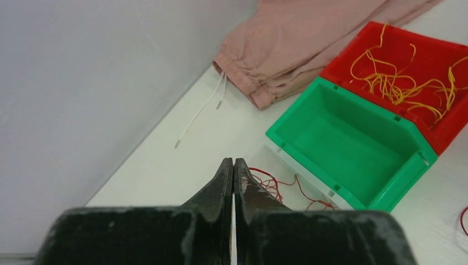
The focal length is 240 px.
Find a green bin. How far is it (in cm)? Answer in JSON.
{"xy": [353, 138], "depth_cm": 37.1}
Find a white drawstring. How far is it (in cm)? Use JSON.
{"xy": [194, 118], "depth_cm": 53.2}
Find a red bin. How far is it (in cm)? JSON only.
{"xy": [344, 55], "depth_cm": 35.6}
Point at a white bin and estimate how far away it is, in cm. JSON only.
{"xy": [276, 152], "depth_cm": 33.2}
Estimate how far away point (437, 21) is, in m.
0.395
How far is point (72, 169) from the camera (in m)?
0.511
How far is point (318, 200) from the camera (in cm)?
35.1
